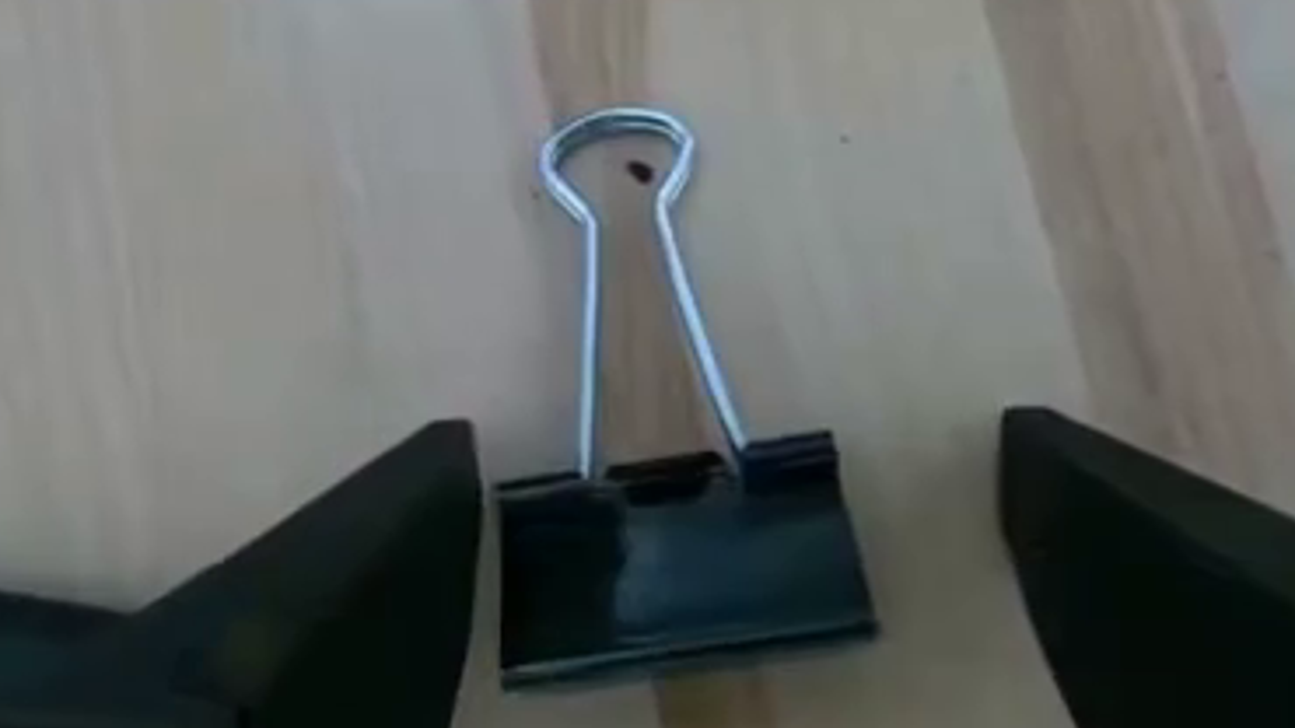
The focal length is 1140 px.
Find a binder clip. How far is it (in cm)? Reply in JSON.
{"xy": [680, 568], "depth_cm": 10.1}
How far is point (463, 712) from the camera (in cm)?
10.3
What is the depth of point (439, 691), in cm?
9.1
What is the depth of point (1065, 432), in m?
0.098
